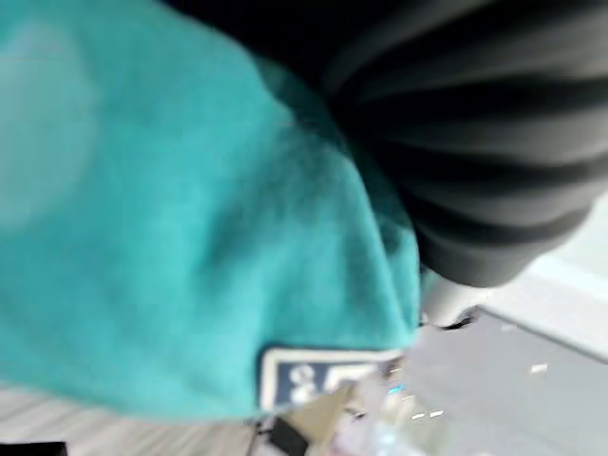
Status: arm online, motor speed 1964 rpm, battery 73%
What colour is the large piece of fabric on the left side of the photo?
Teal

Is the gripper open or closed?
Can't tell from this view

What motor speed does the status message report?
1964 rpm

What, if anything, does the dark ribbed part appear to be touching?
The teal fabric

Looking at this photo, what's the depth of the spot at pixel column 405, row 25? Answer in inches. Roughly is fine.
2

